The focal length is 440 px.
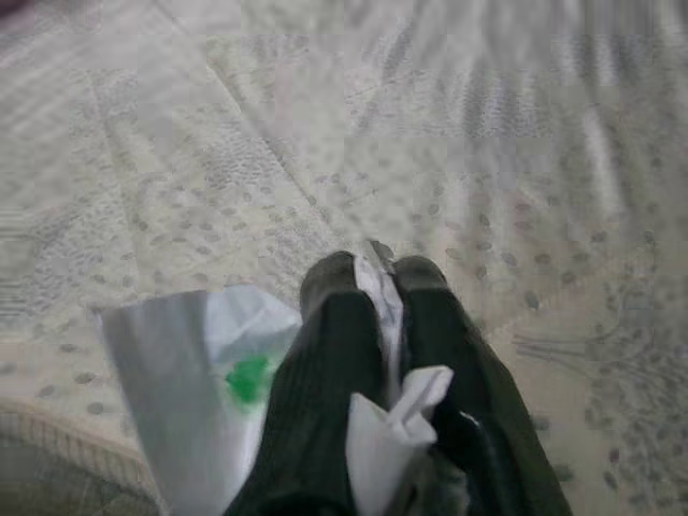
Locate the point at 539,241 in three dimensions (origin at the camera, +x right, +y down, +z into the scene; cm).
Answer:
(9.8, -0.6, 21.9)

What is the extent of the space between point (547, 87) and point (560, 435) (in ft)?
0.848

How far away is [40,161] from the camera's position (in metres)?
0.325

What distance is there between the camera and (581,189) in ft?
0.791

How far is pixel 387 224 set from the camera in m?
0.238

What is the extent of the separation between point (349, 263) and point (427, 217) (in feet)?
0.518

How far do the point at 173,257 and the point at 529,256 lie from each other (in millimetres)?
186

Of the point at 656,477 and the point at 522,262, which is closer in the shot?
the point at 656,477

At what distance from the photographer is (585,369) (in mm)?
172

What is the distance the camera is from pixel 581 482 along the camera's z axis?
145 millimetres

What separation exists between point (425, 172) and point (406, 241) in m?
0.058

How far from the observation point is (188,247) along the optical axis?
242 mm

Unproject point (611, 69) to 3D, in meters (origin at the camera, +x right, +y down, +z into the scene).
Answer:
(0.201, -0.138, 0.327)

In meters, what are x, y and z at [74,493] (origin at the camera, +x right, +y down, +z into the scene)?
(-0.104, 0.093, 0.169)

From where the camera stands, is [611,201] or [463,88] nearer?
[611,201]

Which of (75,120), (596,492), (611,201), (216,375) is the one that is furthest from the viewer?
(75,120)

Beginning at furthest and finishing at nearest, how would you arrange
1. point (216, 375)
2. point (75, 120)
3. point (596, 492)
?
point (75, 120), point (596, 492), point (216, 375)

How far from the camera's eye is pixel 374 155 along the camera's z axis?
0.282 meters

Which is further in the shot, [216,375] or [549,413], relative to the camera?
[549,413]

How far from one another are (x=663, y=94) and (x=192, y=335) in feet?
1.131

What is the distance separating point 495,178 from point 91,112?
0.337m

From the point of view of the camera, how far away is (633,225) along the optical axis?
22.0 cm

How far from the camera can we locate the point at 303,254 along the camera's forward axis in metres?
0.230
